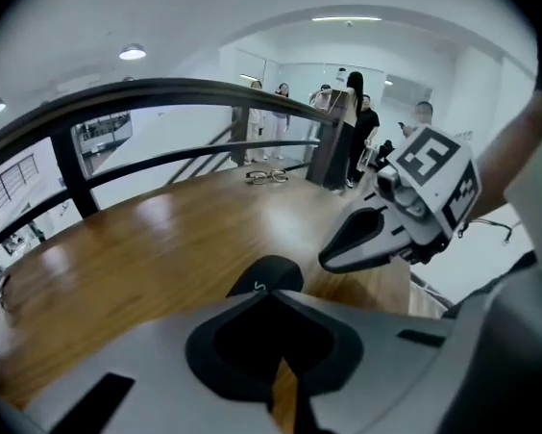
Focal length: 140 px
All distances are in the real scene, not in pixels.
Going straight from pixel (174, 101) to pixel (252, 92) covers twenty-nine centimetres.
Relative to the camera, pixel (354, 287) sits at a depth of twenty centimetres.
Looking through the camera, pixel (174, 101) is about thirty centimetres away.
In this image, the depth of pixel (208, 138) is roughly one hundred eighty-three centimetres.
